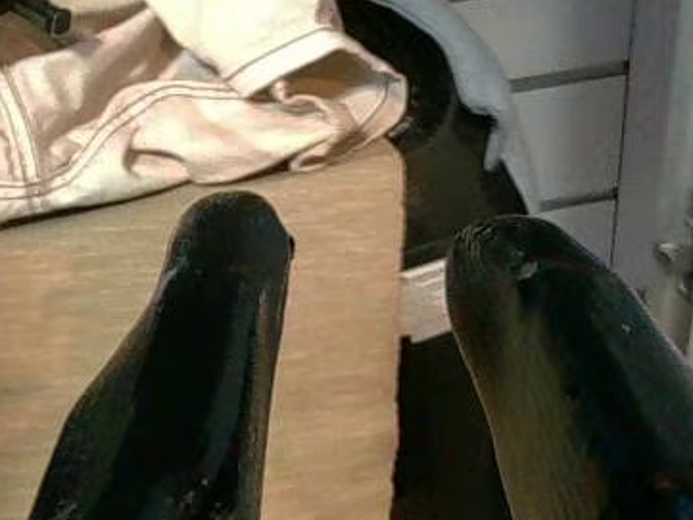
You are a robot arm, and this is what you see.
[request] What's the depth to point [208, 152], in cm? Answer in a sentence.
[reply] Point [208, 152] sits 37.5 cm from the camera.
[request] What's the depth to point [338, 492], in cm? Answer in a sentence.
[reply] Point [338, 492] sits 44.6 cm from the camera.
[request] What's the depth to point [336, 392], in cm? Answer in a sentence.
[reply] Point [336, 392] sits 41.7 cm from the camera.
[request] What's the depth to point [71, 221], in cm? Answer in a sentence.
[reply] Point [71, 221] sits 36.1 cm from the camera.
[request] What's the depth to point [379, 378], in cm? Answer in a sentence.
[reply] Point [379, 378] sits 42.0 cm from the camera.
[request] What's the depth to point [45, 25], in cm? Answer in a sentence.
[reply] Point [45, 25] sits 35.7 cm from the camera.
